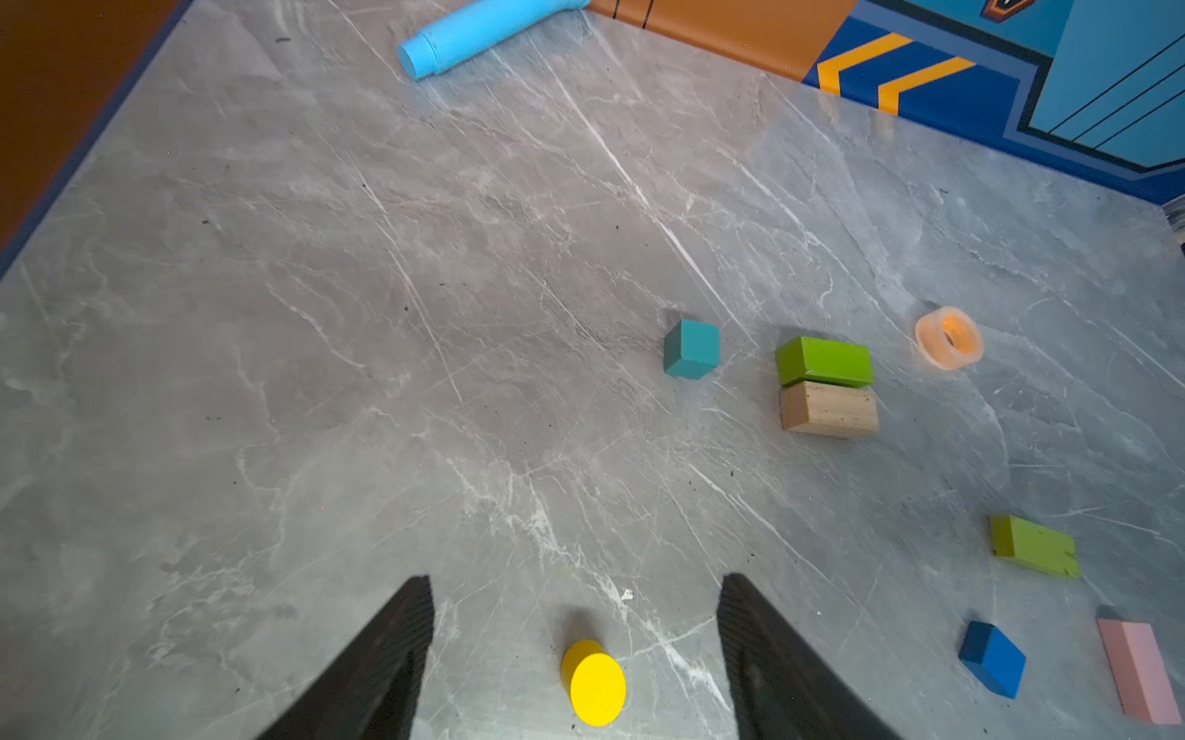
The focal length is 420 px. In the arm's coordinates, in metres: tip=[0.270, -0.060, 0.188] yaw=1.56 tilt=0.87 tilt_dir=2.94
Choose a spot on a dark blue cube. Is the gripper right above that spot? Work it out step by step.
Dark blue cube: at (992, 658)
Spot straight below the gripper: (510, 565)
Error right in the picture ≈ 0.328 m
Error up in the picture ≈ -0.059 m
Picture right, in the arm's axes = (cos(yaw), sin(yaw)) = (cos(1.56), sin(1.56)) = (0.011, 1.000)
Picture up, in the arm's axes = (-sin(yaw), cos(yaw)) = (-1.000, 0.011)
Move = error right × picture right + error up × picture up = 0.328 × (0.011, 1.000) + (-0.059) × (-1.000, 0.011) = (0.063, 0.327) m
Goal = tip + move = (0.270, -0.060) + (0.063, 0.327) = (0.333, 0.267) m
Distance to move = √(0.063² + 0.327²) = 0.333 m
Lined up (within 0.02 m)? 0.333 ≥ 0.02, so no
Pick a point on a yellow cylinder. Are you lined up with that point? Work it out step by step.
Yellow cylinder: at (593, 682)
Spot straight below the gripper: (510, 565)
Error right in the picture ≈ 0.044 m
Error up in the picture ≈ -0.052 m
Picture right, in the arm's axes = (cos(yaw), sin(yaw)) = (cos(1.56), sin(1.56)) = (0.011, 1.000)
Picture up, in the arm's axes = (-sin(yaw), cos(yaw)) = (-1.000, 0.011)
Move = error right × picture right + error up × picture up = 0.044 × (0.011, 1.000) + (-0.052) × (-1.000, 0.011) = (0.052, 0.043) m
Goal = tip + move = (0.270, -0.060) + (0.052, 0.043) = (0.322, -0.017) m
Distance to move = √(0.052² + 0.043²) = 0.067 m
Lined up (within 0.02 m)? 0.067 ≥ 0.02, so no
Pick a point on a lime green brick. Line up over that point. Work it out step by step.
Lime green brick: at (824, 362)
Spot straight below the gripper: (510, 565)
Error right in the picture ≈ 0.227 m
Error up in the picture ≈ 0.127 m
Picture right, in the arm's axes = (cos(yaw), sin(yaw)) = (cos(1.56), sin(1.56)) = (0.011, 1.000)
Picture up, in the arm's axes = (-sin(yaw), cos(yaw)) = (-1.000, 0.011)
Move = error right × picture right + error up × picture up = 0.227 × (0.011, 1.000) + 0.127 × (-1.000, 0.011) = (-0.125, 0.228) m
Goal = tip + move = (0.270, -0.060) + (-0.125, 0.228) = (0.145, 0.168) m
Distance to move = √((-0.125)² + 0.228²) = 0.260 m
Lined up before moving (within 0.02 m)? 0.260 ≥ 0.02, so no
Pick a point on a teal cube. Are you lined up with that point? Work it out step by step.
Teal cube: at (692, 349)
Spot straight below the gripper: (510, 565)
Error right in the picture ≈ 0.118 m
Error up in the picture ≈ 0.129 m
Picture right, in the arm's axes = (cos(yaw), sin(yaw)) = (cos(1.56), sin(1.56)) = (0.011, 1.000)
Picture up, in the arm's axes = (-sin(yaw), cos(yaw)) = (-1.000, 0.011)
Move = error right × picture right + error up × picture up = 0.118 × (0.011, 1.000) + 0.129 × (-1.000, 0.011) = (-0.128, 0.119) m
Goal = tip + move = (0.270, -0.060) + (-0.128, 0.119) = (0.142, 0.059) m
Distance to move = √((-0.128)² + 0.119²) = 0.175 m
Lined up (within 0.02 m)? 0.175 ≥ 0.02, so no
